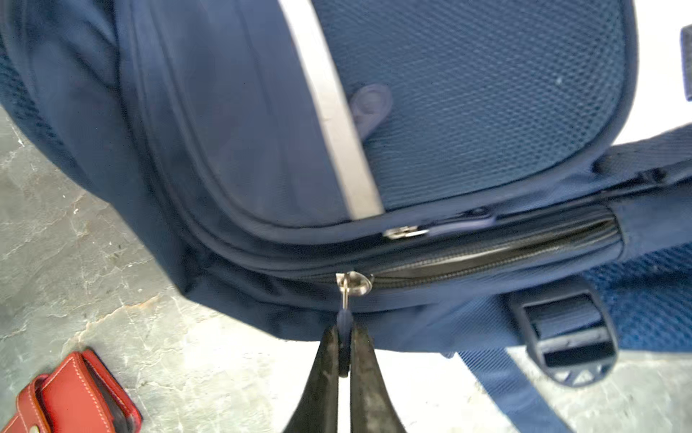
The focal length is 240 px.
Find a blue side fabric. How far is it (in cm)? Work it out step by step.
Position in the image: (513, 393)
Edges: (497, 406), (528, 380)
Apparent size = sqrt((528 - 497)**2 + (406 - 380)**2) = 40 px
True size ~ 2.5 cm
Depth = focal length * true size / apparent size = 240 * 2.5 / 40 = 15.0 cm
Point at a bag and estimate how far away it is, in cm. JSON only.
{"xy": [183, 104], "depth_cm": 10.8}
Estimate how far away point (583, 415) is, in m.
0.150
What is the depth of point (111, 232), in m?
0.184
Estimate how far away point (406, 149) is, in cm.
8.7
